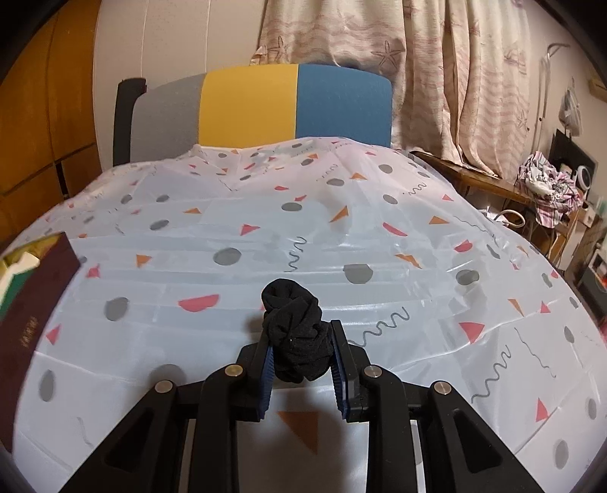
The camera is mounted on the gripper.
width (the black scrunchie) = 2.7 centimetres
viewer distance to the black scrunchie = 10.0 centimetres
